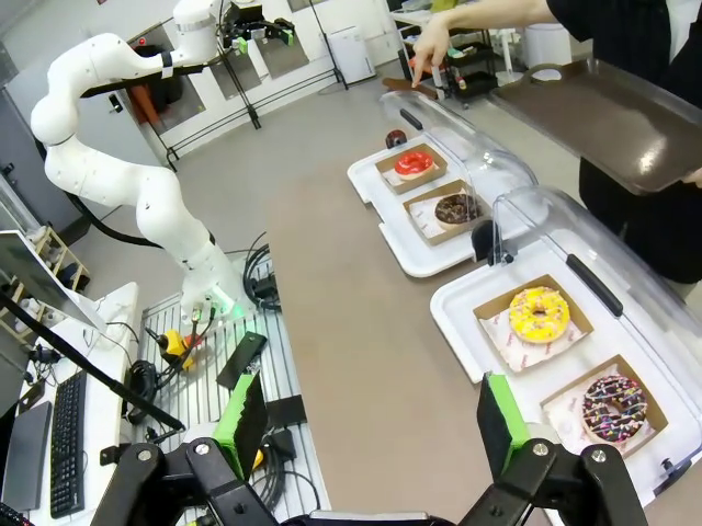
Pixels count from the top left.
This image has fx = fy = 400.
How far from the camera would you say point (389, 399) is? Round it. 57 cm.
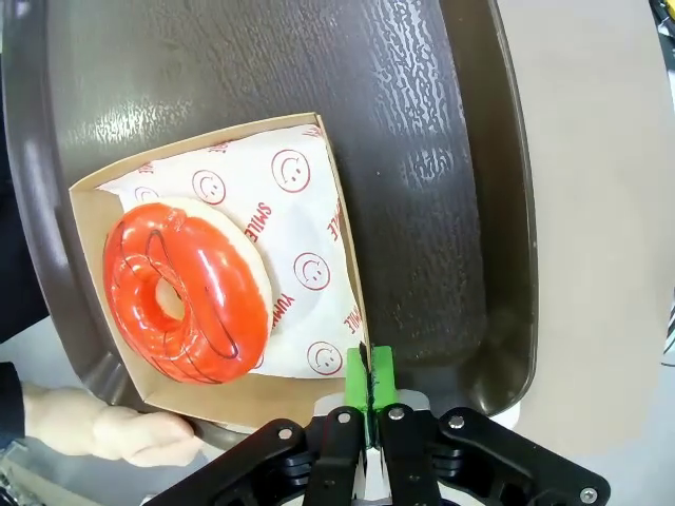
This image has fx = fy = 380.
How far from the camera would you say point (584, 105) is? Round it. 33 cm.
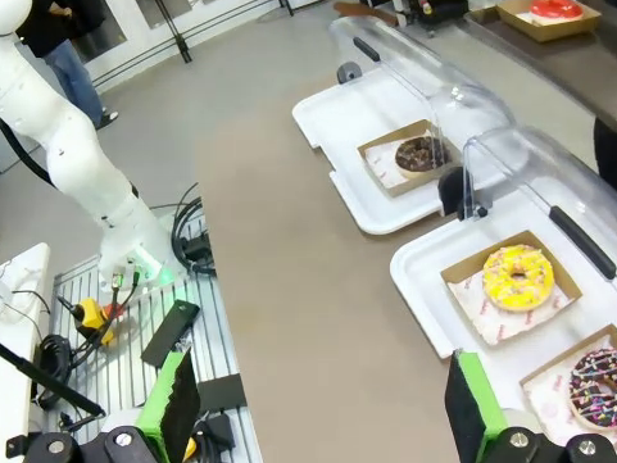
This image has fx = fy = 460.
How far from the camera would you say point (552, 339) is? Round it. 51 cm.
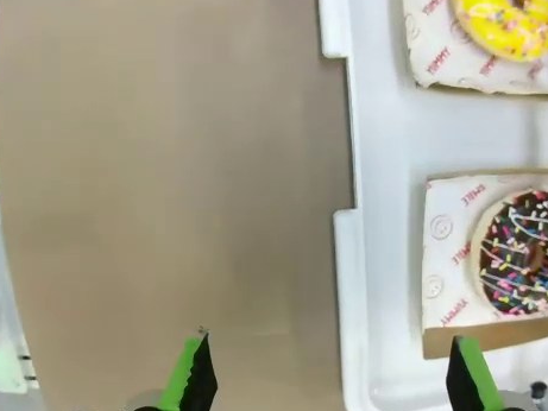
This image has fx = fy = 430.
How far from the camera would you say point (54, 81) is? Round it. 28 cm.
